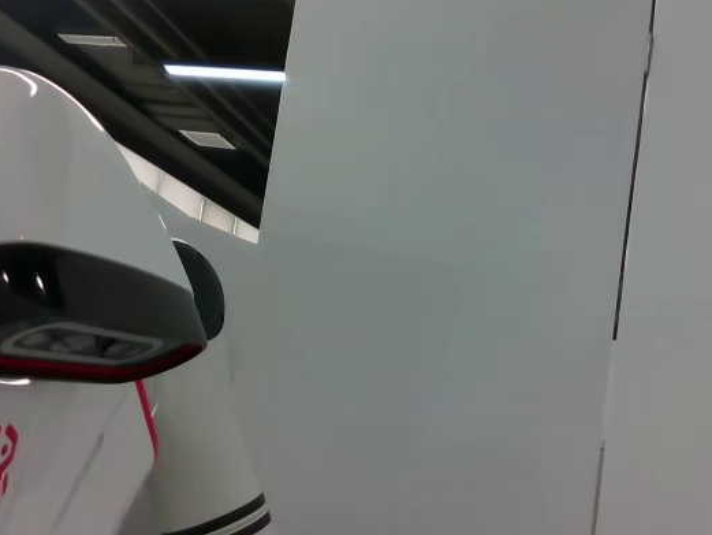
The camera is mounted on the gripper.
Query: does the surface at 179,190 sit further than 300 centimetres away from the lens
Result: Yes
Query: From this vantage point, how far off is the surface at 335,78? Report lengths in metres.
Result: 0.903 metres
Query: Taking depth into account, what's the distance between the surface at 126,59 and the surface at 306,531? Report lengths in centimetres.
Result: 410.3 centimetres
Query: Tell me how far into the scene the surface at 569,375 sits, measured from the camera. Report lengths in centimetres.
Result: 80.8 centimetres
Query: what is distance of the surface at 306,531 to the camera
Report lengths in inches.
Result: 32.9 inches
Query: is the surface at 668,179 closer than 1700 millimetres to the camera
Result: Yes
